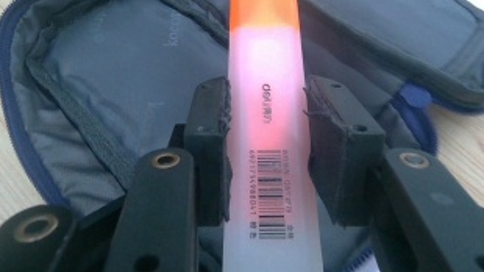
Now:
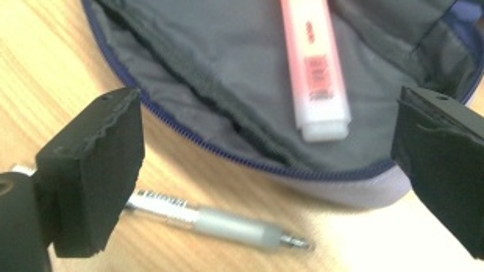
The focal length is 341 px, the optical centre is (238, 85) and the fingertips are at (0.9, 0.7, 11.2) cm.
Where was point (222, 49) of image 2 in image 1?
[157, 130]
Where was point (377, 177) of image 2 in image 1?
out of view
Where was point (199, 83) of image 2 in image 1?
[124, 172]
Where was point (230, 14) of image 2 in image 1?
[171, 90]
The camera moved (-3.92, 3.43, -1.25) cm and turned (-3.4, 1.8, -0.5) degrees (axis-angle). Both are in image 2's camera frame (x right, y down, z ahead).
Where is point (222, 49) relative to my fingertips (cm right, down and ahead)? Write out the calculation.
Match in image 1: (157, 130)
Lens distortion: small
With the camera's turn undone = (157, 130) rotated by (3.4, -1.8, 0.5) degrees = (146, 109)
Shift in x = 146 - 222 = -76 px
Pixels from centre = 146 - 238 = -92 px
Depth = (focal length * move right - pixels from centre * move ahead) / shift = (341 * (-3.92) - (-92) * (-1.25)) / (-76) = (-1336.72 - 115) / (-76) = -1451.72 / (-76) = 19.1 cm
Right of the camera = (x - centre x) * depth / focal length = (222 - 238) * 19.1 / 341 = -0.9 cm
Down from the camera = (y - centre y) * depth / focal length = (49 - 85) * 19.1 / 341 = -2.0 cm
From the fingertips = (right, down, depth) - fingertips = (-0.9, -2.0, 19.1) - (0.9, 0.7, 11.2) = (-1.8, -2.7, 7.9) cm
Would closing now pinch that exact spot? no
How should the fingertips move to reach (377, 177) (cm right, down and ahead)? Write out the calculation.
Match in image 1: out of view, so can't triangulate
Depth by eye ≈ 13.2 cm
Right of the camera = (x - centre x) * depth / focal length = (377 - 238) * 13.2 / 341 = 5.4 cm
Down from the camera = (y - centre y) * depth / focal length = (177 - 85) * 13.2 / 341 = 3.6 cm
From the fingertips = (right, down, depth) - fingertips = (5.4, 3.6, 13.2) - (0.9, 0.7, 11.2) = (4.5, 2.9, 2.0) cm
Would closing now pinch that exact spot? no
